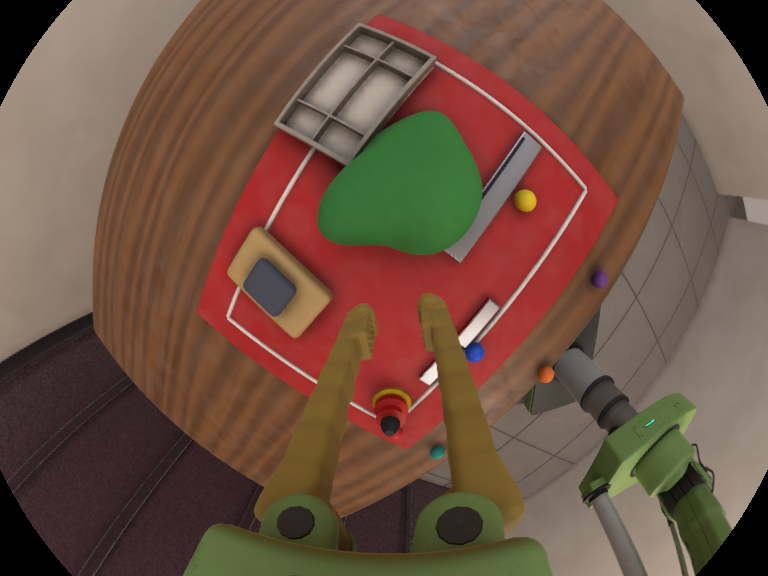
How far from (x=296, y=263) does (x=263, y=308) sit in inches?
2.90

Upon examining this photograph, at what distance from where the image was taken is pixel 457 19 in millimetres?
196

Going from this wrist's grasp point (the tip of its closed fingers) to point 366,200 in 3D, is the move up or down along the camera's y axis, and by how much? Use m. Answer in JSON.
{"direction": "up", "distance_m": 0.092}

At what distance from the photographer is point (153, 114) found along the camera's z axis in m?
0.248

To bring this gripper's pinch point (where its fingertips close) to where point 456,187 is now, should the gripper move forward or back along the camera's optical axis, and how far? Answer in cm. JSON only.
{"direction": "forward", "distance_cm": 2.5}

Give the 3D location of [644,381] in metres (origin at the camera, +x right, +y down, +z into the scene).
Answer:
(2.087, 0.749, 1.181)

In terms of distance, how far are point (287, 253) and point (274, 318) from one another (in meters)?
0.083

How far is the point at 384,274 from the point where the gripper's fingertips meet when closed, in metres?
0.129

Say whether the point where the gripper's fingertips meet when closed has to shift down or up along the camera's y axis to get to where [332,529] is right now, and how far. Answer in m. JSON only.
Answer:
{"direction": "down", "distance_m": 0.031}

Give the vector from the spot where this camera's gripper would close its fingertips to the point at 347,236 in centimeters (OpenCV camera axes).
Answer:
(-4.0, -6.4, 4.1)

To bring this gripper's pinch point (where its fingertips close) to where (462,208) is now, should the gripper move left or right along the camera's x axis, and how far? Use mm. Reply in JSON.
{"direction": "right", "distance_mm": 57}

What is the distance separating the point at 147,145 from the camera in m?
0.265

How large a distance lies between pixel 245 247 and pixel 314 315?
0.119 m

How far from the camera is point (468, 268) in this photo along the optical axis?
0.941 feet

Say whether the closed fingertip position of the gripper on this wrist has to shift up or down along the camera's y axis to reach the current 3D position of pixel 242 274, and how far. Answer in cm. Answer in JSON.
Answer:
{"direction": "up", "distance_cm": 3.7}

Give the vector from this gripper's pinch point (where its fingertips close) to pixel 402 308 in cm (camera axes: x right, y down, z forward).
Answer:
(1.3, 0.5, 13.4)

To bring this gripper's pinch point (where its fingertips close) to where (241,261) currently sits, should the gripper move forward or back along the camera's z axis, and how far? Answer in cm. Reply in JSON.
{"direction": "forward", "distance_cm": 10.7}

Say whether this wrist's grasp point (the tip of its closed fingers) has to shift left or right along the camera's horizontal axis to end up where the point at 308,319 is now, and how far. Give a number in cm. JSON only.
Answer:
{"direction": "left", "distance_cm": 9.9}

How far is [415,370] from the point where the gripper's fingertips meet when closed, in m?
0.184

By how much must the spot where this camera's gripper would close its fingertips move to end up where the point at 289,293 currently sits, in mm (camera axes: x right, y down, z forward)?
(-113, -14, 97)
